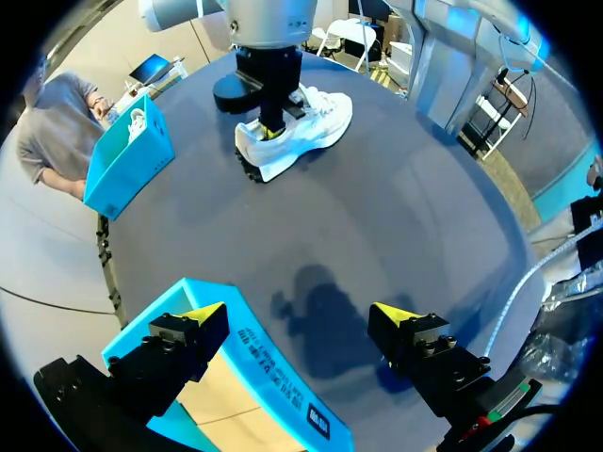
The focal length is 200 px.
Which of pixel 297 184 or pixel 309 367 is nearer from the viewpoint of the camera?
pixel 309 367

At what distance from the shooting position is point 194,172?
427 mm

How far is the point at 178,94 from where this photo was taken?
0.613m

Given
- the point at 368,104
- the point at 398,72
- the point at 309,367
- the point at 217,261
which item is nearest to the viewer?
the point at 309,367

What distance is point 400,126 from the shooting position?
0.404 m

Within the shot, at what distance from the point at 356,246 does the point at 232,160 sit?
1.075 feet

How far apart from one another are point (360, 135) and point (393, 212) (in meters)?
0.198

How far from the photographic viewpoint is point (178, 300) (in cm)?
20.8

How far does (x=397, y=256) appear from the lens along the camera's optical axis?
12.43 inches

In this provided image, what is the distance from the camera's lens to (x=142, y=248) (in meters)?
0.382

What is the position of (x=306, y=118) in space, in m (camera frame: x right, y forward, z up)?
(0.012, 0.317, 0.202)

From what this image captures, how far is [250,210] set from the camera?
1.226 feet

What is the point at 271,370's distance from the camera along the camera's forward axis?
217mm

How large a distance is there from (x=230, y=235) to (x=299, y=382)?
0.946ft

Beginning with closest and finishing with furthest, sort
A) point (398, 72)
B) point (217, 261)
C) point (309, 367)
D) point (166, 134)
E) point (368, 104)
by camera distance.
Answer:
1. point (309, 367)
2. point (217, 261)
3. point (368, 104)
4. point (166, 134)
5. point (398, 72)

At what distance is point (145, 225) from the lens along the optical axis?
15.78 inches

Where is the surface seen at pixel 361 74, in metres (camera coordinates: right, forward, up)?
(0.206, 0.493, 0.522)

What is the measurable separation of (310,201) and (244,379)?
0.990 feet

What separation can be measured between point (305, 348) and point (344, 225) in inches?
8.72

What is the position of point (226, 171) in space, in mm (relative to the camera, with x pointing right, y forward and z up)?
(-164, 412, 132)

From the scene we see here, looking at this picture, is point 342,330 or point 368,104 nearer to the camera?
point 342,330

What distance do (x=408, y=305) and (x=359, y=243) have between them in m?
0.142

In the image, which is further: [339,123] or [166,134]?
[166,134]
